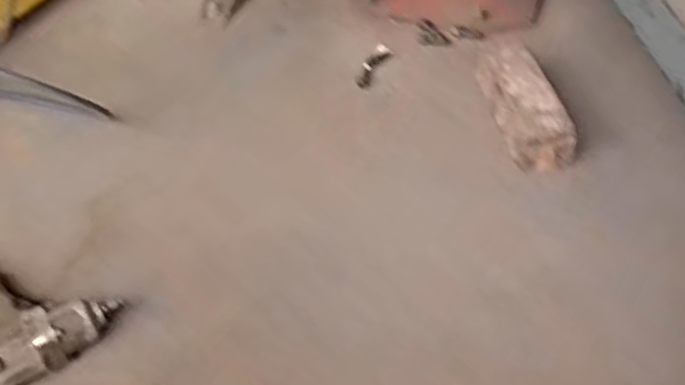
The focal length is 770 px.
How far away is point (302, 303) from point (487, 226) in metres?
0.296

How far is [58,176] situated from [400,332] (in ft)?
2.024

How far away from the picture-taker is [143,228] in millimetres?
1150

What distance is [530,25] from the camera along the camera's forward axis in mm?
1456

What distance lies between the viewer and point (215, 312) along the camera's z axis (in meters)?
1.042

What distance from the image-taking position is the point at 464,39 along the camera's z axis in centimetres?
144.2

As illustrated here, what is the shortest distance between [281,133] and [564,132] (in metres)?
0.449

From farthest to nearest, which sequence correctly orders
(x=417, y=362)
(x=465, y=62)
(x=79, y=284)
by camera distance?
(x=465, y=62)
(x=79, y=284)
(x=417, y=362)

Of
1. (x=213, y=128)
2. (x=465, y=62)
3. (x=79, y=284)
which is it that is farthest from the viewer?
(x=465, y=62)

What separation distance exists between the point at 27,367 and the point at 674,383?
31.04 inches

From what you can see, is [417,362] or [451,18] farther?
[451,18]

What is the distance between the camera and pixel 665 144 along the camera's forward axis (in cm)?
125.8

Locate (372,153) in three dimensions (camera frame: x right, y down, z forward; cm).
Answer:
(4.8, -6.3, 123.8)

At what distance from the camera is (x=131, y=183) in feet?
4.006

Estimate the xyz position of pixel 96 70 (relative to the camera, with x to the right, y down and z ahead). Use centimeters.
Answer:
(-44.0, -21.8, 138.5)

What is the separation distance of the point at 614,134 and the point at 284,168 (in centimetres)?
55.3

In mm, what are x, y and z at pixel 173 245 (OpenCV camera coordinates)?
(-240, 76, 1115)

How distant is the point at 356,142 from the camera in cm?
125.9

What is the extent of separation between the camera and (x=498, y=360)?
96.4 centimetres

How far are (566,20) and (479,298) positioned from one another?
27.43 inches

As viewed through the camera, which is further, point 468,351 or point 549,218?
point 549,218

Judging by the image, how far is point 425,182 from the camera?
1191 mm

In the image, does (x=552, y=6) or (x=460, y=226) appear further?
(x=552, y=6)
